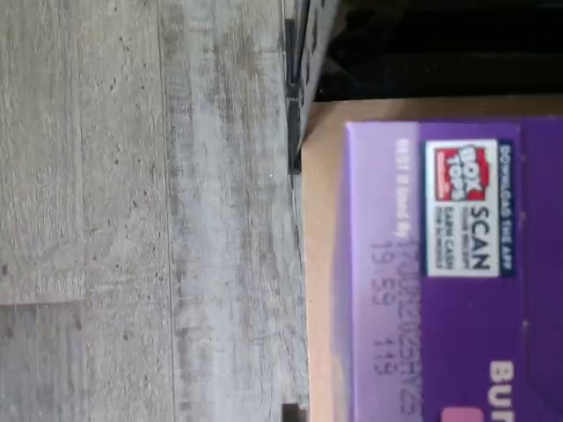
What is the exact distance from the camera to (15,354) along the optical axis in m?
0.357

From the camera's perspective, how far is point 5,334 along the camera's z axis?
358 mm

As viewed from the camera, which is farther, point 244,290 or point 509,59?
point 244,290

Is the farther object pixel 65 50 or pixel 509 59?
pixel 65 50

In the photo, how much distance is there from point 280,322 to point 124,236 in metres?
0.122

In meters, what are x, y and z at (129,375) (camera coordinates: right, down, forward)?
(-0.108, 0.105, 0.360)

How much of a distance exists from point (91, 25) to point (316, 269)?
9.23 inches

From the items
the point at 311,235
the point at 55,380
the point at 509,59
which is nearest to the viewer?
the point at 509,59

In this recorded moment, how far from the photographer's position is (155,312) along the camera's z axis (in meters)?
0.363

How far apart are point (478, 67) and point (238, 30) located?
184mm

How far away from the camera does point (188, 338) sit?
0.363 metres

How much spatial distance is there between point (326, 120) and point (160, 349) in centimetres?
19.1

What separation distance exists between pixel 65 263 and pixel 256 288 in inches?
5.12

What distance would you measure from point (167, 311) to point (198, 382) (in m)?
0.053

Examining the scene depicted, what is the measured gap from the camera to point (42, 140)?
36.5 cm

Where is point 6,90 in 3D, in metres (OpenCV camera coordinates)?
(-0.193, -0.089, 0.365)

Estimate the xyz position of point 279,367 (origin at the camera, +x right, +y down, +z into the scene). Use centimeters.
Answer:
(-0.7, 10.1, 36.6)

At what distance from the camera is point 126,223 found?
36.5 centimetres

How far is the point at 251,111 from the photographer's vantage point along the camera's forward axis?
37.3 centimetres

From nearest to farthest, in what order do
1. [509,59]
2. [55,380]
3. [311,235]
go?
[509,59] → [311,235] → [55,380]

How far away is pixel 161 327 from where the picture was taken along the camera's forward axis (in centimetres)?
36.3

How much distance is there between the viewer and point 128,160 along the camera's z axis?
36.7cm

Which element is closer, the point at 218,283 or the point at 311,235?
the point at 311,235
